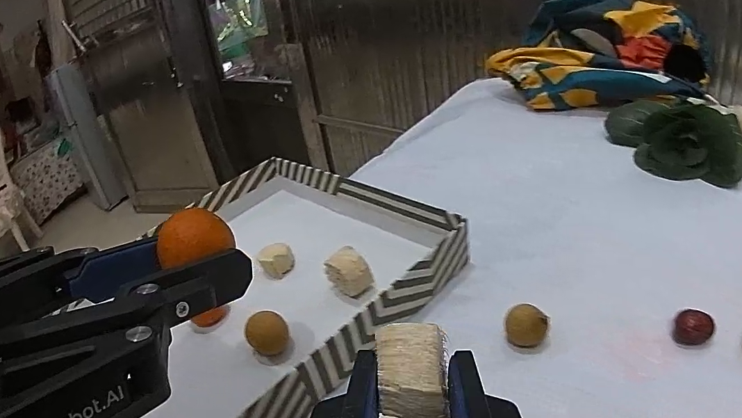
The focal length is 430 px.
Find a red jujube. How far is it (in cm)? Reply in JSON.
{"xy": [693, 327], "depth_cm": 20.7}
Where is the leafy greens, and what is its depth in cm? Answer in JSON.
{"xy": [691, 144], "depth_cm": 36.0}
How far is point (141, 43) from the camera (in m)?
1.49
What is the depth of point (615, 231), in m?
0.31
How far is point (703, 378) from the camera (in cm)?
19.5
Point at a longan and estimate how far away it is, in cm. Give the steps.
Position in the image: (267, 332)
Opposite edges: (250, 316), (286, 351)
Span in the image = √((286 − 250)² + (351 − 316)²) = 50 px
True span ≈ 3.0 cm
Depth = focal length × true span / span in the image = 430 × 3.0 / 50 = 25.8 cm
